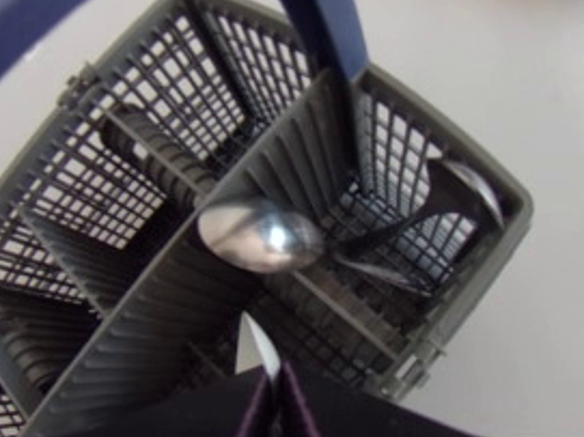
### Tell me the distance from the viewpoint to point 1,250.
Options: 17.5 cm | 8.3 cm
17.5 cm

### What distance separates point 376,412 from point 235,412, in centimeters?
2.1 cm

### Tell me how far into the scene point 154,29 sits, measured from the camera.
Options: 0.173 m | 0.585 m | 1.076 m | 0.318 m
0.173 m

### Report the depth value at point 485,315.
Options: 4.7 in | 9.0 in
9.0 in

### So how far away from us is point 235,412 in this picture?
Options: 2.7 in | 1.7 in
2.7 in

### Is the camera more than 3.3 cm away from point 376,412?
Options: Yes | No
Yes

